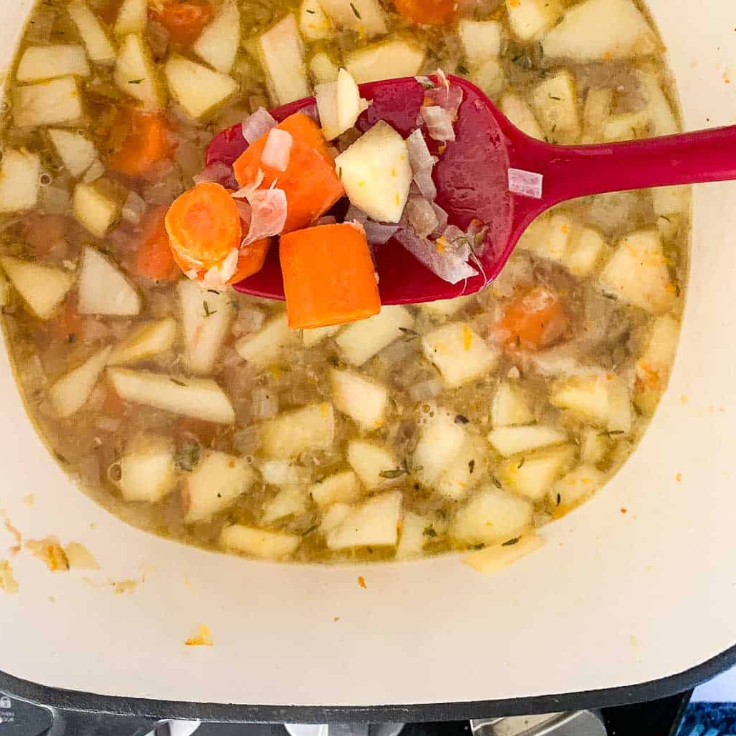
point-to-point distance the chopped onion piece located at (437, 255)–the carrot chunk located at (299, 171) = 52 mm
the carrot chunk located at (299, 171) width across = 30 mm
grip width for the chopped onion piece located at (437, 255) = 14 mm
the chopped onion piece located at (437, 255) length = 28 mm
